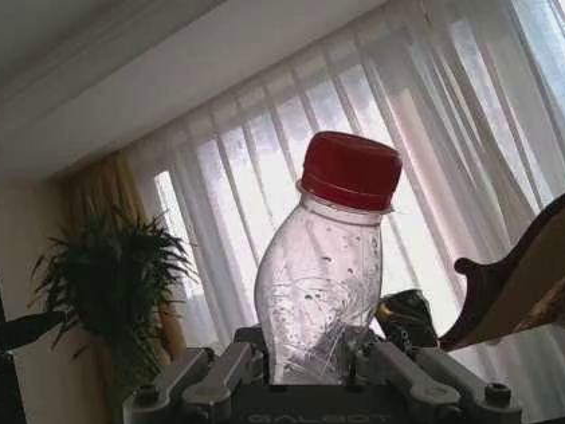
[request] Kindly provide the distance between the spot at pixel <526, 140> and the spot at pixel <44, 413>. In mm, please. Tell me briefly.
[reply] From the spot at pixel <526, 140> to the spot at pixel <44, 413> it is 2785 millimetres.
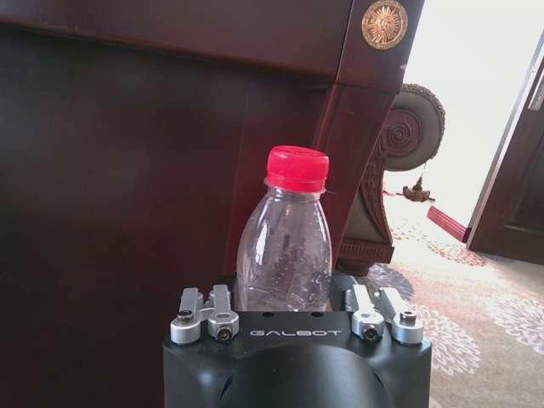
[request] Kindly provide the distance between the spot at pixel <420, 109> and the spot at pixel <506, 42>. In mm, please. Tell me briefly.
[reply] From the spot at pixel <420, 109> to the spot at pixel <506, 42> it is 1181 millimetres.
